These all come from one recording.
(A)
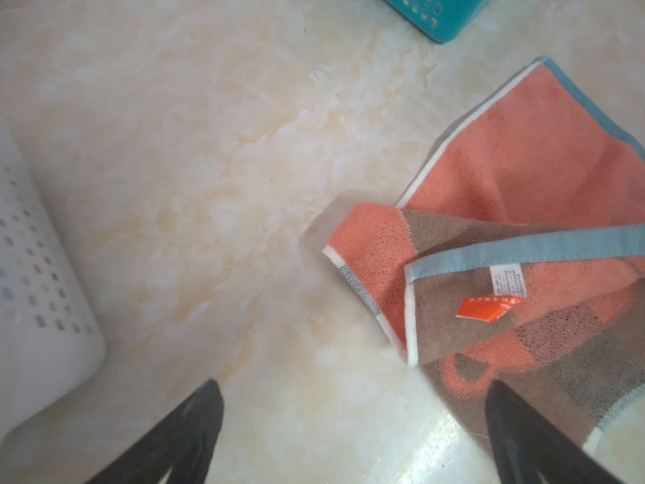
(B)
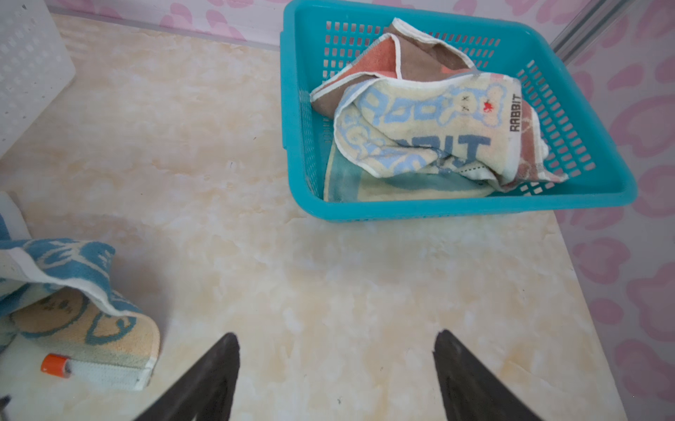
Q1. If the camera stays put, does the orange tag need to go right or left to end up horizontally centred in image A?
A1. Left.

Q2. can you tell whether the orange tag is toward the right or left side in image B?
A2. Left.

